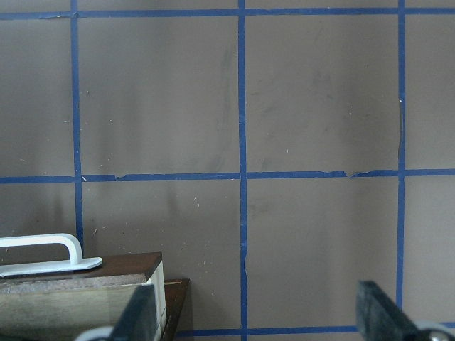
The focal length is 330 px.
Give the distance from the end effector fingertips to the handle near (67, 239). 288 mm
